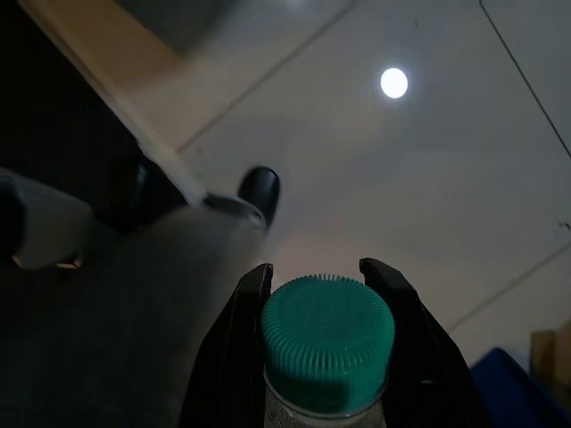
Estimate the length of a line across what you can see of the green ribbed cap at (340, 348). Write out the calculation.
True size ≈ 2.5 cm
Edge pixels: (262, 336), (389, 356)
Apparent size = √((389 − 262)² + (356 − 336)²) = 129 px
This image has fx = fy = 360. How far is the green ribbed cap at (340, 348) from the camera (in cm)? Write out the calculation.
Distance = focal length × true size ÷ apparent size = 360 × 2.5 ÷ 129 = 7.0 cm
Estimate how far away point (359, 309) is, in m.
0.076
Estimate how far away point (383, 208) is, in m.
0.621
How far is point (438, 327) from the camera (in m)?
0.078
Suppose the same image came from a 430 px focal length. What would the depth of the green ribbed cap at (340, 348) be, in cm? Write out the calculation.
Distance = focal length × true size ÷ apparent size = 430 × 2.5 ÷ 129 = 8.3 cm
